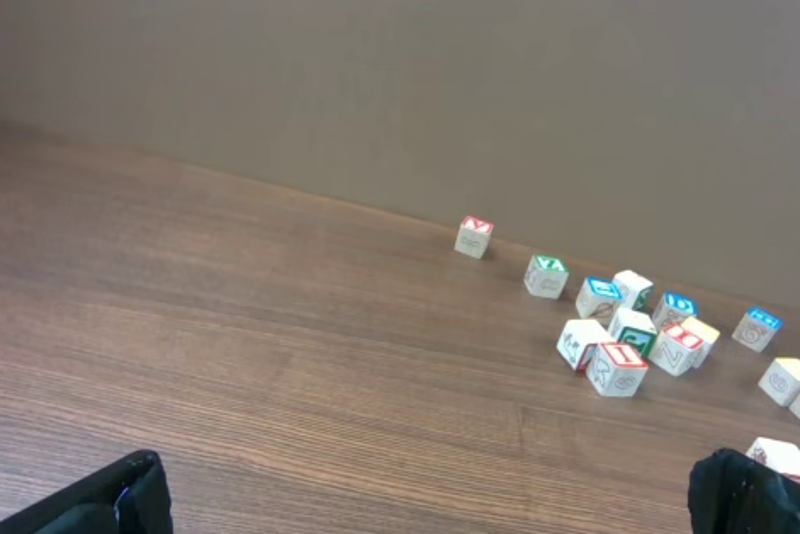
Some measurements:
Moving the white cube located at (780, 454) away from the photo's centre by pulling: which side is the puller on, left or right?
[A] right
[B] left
[A]
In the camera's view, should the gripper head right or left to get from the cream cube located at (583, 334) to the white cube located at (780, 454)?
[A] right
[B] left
[A]
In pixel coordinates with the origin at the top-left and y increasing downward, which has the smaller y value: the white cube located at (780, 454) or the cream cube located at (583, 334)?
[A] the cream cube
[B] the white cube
[A]
